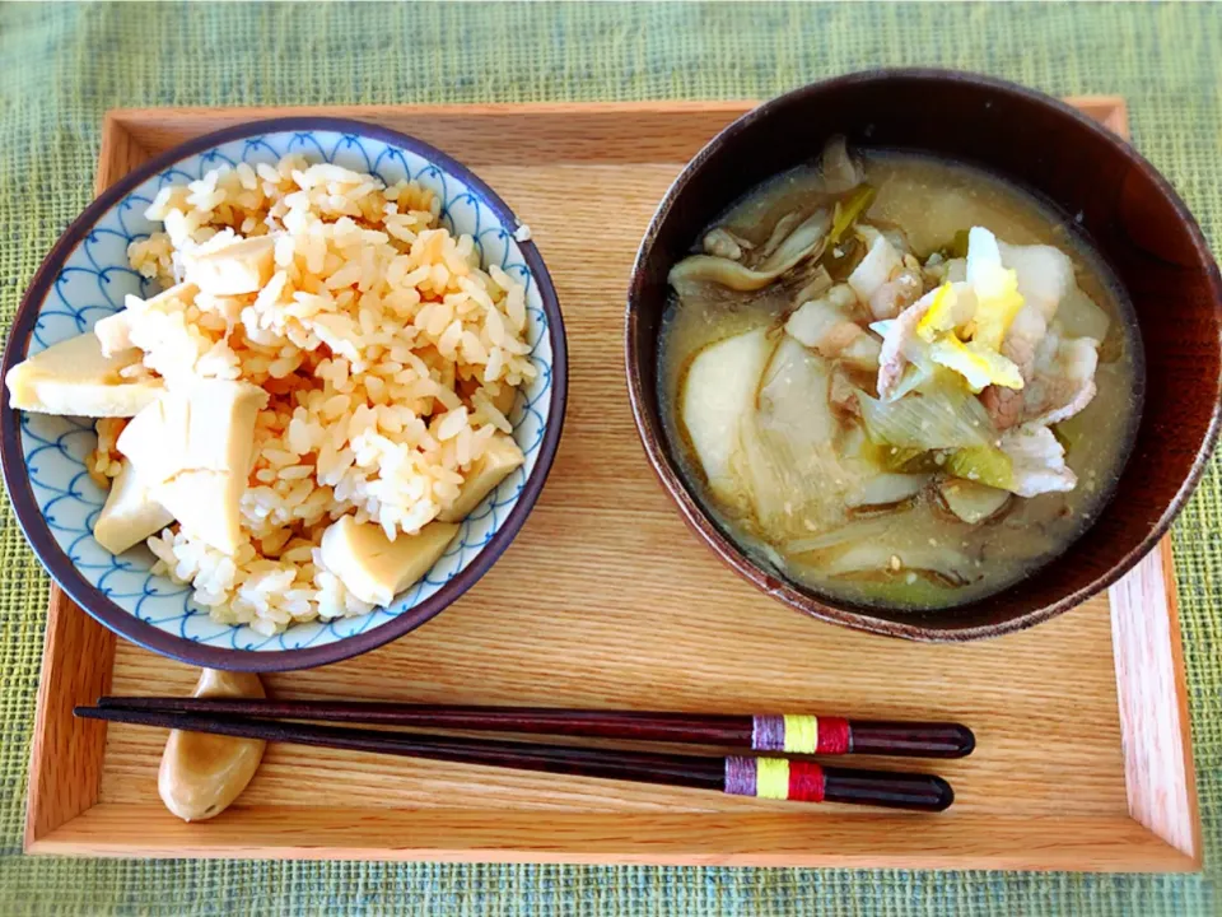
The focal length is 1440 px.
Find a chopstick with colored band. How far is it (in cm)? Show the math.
Pixel: (578, 758)
Opposite edges: (75, 713), (954, 796)
Apparent size = √((954 - 75)² + (796 - 713)²) = 883 px
Actual size ≈ 22.0 cm
Depth = focal length · actual size / apparent size = 1440 · 22.0 / 883 = 35.9 cm
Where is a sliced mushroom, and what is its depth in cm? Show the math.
Pixel: (765, 269)
Opposite edges: (672, 285), (826, 237)
Apparent size = √((826 - 672)² + (285 - 237)²) = 161 px
Actual size ≈ 4.0 cm
Depth = focal length · actual size / apparent size = 1440 · 4.0 / 161 = 35.8 cm
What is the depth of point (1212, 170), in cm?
42.8
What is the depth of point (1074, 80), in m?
0.436
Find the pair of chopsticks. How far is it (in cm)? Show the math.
Pixel: (597, 760)
Opposite edges: (82, 710), (966, 754)
Apparent size = √((966 - 82)² + (754 - 710)²) = 885 px
Actual size ≈ 22.2 cm
Depth = focal length · actual size / apparent size = 1440 · 22.2 / 885 = 36.1 cm
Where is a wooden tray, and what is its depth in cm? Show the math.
Pixel: (640, 625)
Opposite edges: (52, 599), (1184, 732)
Apparent size = √((1184 - 52)² + (732 - 599)²) = 1140 px
Actual size ≈ 29.5 cm
Depth = focal length · actual size / apparent size = 1440 · 29.5 / 1140 = 37.3 cm
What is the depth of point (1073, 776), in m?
0.372
